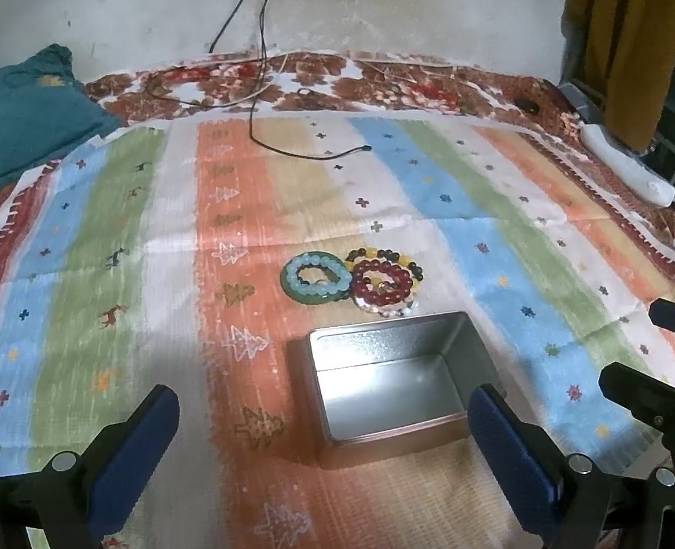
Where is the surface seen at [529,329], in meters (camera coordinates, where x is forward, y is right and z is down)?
(0.368, 0.224, 0.062)

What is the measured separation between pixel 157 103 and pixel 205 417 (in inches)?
30.50

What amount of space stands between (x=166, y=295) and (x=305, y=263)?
15.8 cm

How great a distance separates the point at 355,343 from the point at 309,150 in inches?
16.64

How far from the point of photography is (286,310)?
353 mm

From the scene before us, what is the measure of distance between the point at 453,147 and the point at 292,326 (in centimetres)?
57.0

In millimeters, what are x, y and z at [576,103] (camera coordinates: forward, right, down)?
(1008, 905, -651)

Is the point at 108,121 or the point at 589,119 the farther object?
the point at 589,119

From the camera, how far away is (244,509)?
0.677ft

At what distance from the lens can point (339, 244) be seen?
435mm

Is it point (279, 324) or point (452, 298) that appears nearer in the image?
point (279, 324)

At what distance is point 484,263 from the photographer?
44.2cm

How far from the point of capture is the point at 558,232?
1.750ft

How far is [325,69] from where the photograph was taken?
2.878ft

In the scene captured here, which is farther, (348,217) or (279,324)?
(348,217)

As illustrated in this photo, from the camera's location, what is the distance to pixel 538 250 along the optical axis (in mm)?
485

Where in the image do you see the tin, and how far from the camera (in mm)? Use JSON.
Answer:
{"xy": [392, 389], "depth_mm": 299}

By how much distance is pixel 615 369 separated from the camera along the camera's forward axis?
0.382 ft
